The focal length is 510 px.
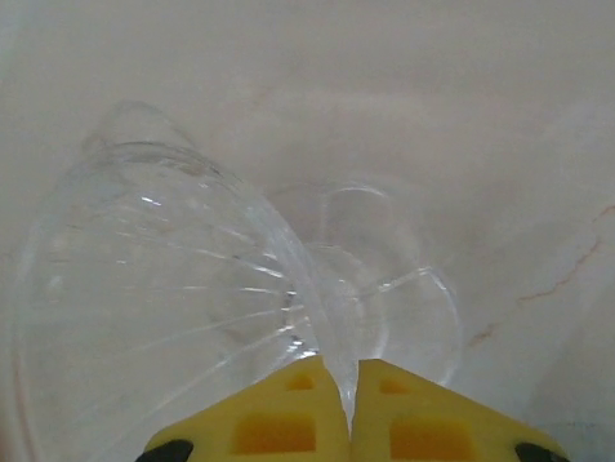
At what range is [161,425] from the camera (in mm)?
205

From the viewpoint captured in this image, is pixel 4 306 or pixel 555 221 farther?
pixel 4 306

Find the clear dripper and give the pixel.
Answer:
(155, 281)

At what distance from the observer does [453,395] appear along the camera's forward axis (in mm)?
76

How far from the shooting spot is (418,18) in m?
0.165

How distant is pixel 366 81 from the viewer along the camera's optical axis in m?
0.173

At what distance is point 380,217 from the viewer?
176mm

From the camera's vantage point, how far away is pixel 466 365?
6.70 inches

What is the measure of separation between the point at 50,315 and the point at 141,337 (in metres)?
0.043

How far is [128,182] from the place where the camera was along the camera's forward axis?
20.2 centimetres

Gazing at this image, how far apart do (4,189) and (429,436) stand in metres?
0.233

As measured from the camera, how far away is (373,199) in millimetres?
177

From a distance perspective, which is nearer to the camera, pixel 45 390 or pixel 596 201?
pixel 596 201

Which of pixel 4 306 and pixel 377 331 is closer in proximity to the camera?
pixel 377 331

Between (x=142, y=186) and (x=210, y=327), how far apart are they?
0.060 meters

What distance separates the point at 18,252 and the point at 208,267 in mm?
106

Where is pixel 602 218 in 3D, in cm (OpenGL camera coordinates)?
(9.2, 0.4, -15.0)

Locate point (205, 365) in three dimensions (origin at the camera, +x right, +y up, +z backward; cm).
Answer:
(-3.8, -5.0, -19.6)
